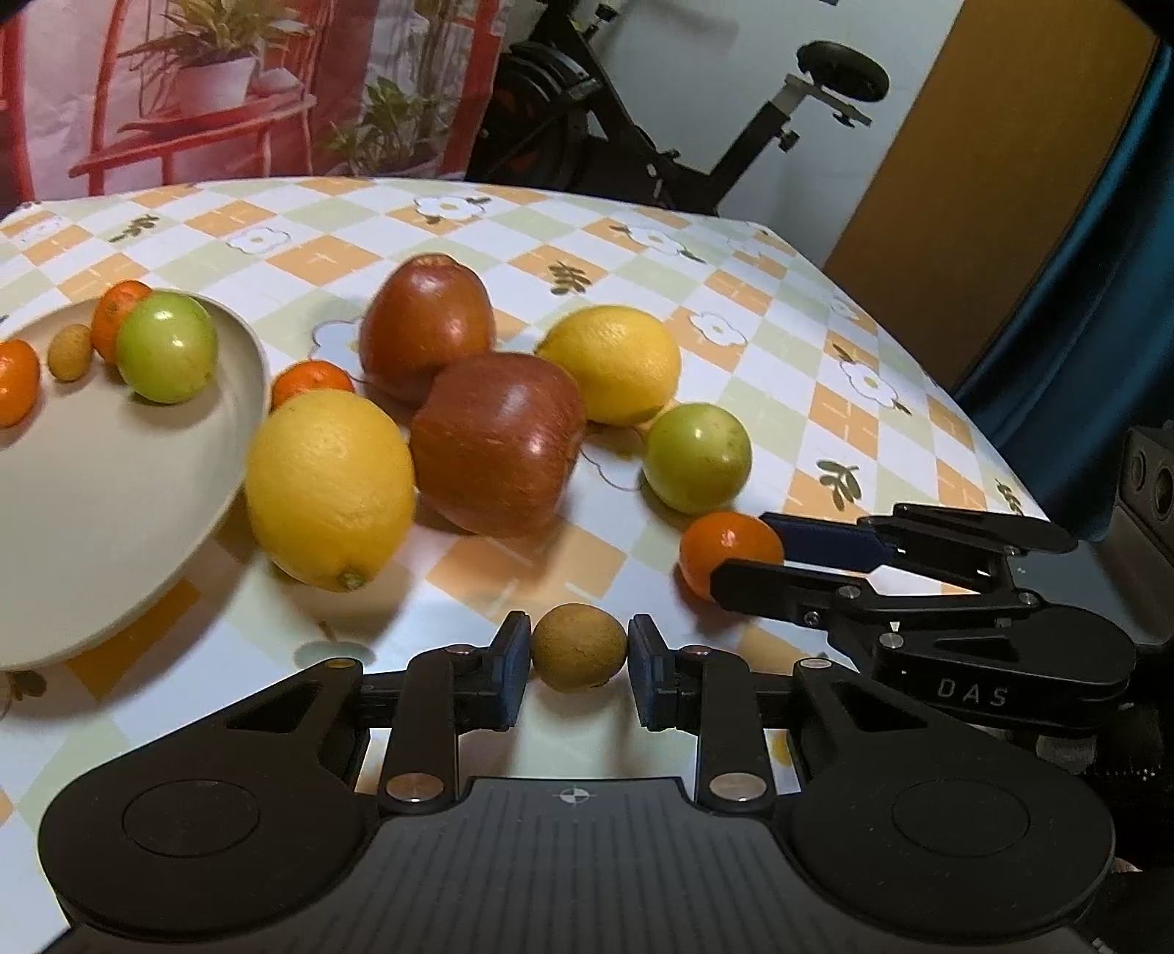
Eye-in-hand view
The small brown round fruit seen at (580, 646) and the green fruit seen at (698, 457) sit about 3.9 inches from each other.
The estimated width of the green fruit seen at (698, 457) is 1.8 inches.
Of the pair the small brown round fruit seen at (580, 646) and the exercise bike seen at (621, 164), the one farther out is the exercise bike.
